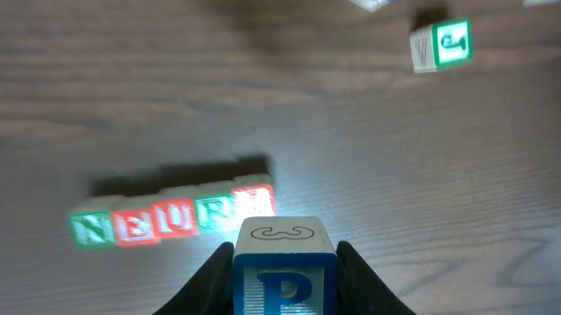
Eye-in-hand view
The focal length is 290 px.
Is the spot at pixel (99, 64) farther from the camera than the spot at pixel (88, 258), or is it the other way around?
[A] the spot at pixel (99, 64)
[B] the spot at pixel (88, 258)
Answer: [B]
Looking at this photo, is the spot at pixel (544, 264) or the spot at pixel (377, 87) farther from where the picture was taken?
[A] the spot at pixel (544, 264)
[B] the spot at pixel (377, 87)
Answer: [A]
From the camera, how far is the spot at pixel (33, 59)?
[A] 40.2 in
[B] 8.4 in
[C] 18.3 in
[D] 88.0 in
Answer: [B]
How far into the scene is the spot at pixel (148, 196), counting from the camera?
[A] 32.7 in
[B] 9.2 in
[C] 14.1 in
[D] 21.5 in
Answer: [B]
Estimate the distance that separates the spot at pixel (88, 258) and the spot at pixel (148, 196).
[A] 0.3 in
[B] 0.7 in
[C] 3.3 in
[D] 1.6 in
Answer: [C]
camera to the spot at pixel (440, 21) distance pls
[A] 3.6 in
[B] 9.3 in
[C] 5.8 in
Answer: [B]
